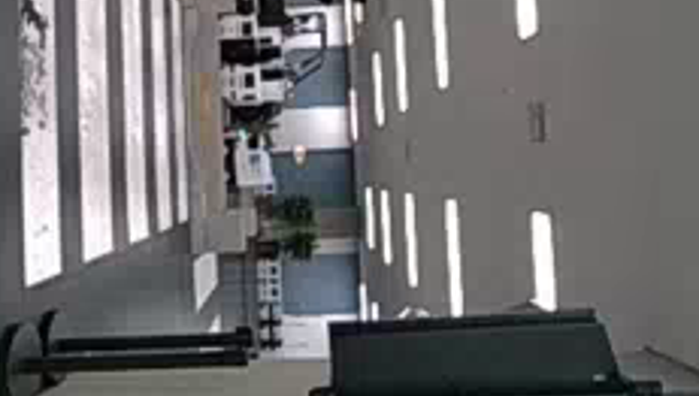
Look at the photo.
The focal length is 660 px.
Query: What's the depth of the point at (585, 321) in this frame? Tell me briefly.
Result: Approximately 1.85 m.
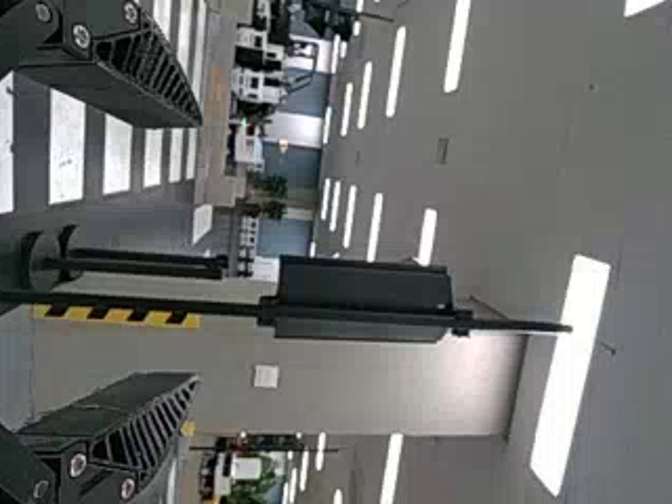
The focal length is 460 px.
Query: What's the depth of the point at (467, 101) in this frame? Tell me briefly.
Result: Approximately 3.93 m.
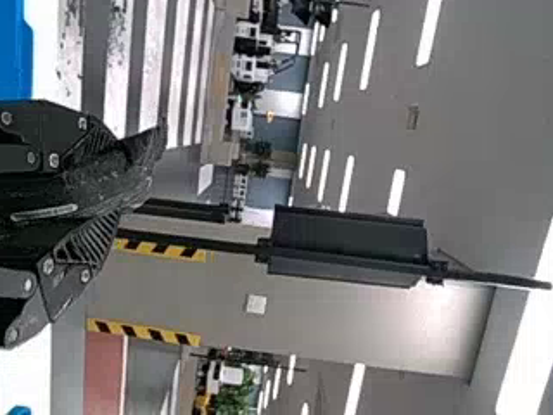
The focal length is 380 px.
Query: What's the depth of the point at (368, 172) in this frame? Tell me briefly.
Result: Approximately 5.51 m.
